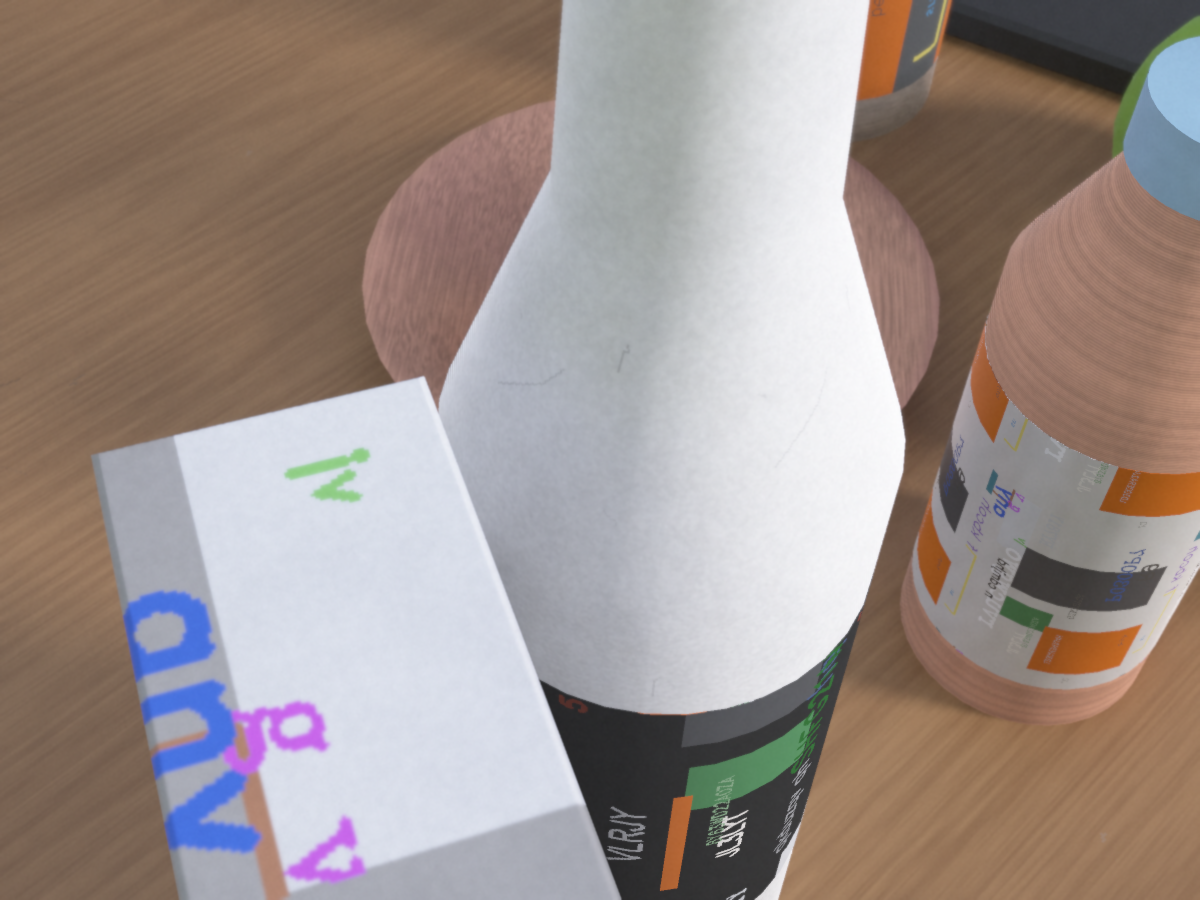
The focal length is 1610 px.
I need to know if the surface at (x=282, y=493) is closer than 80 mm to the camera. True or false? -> False
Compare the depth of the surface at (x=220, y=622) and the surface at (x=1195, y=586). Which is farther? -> Seen from the camera, of the surface at (x=220, y=622) and the surface at (x=1195, y=586) the further one is the surface at (x=1195, y=586).
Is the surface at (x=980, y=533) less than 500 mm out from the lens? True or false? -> True
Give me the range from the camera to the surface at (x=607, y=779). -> The distance between the lens and the surface at (x=607, y=779) is 221 mm.
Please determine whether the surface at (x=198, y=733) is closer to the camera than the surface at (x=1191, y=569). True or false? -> True
